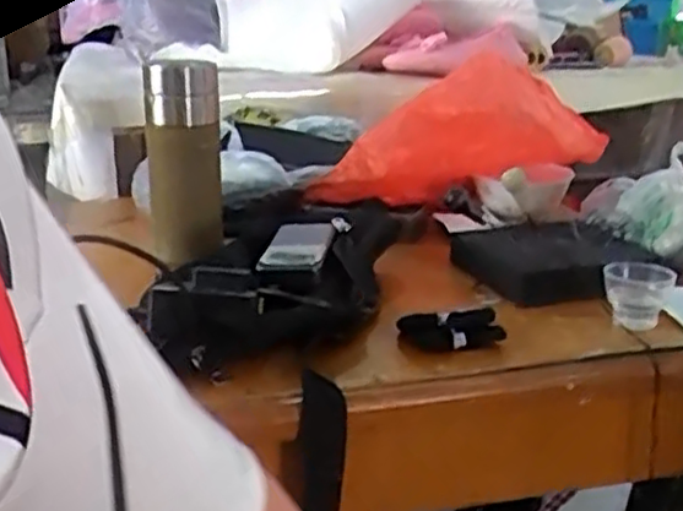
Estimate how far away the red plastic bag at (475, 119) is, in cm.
92.8
